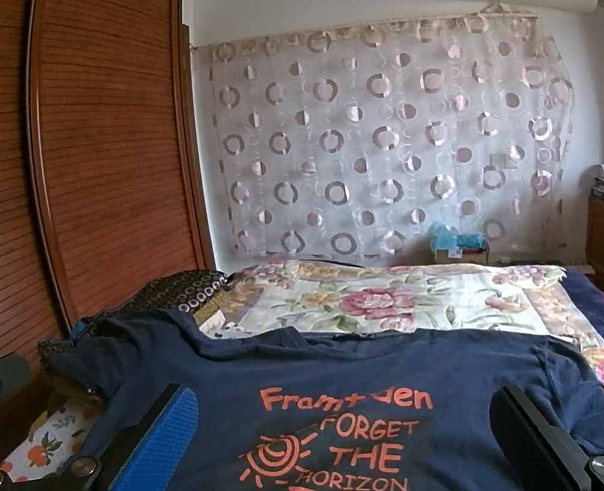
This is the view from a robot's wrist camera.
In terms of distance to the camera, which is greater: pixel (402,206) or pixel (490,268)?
pixel (402,206)
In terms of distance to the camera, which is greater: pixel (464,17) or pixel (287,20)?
pixel (287,20)
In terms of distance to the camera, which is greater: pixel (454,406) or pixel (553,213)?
pixel (553,213)
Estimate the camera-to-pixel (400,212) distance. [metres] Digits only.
2.11
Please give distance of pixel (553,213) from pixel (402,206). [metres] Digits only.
0.91
